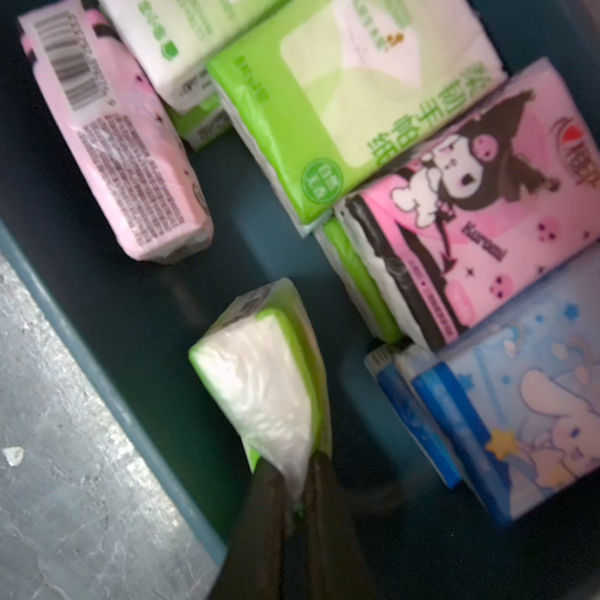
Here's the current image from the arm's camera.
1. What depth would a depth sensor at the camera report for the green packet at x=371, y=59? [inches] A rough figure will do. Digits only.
4
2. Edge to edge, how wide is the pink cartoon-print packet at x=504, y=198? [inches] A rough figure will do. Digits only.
2
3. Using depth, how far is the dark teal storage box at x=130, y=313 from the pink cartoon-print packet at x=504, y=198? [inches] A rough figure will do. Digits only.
5
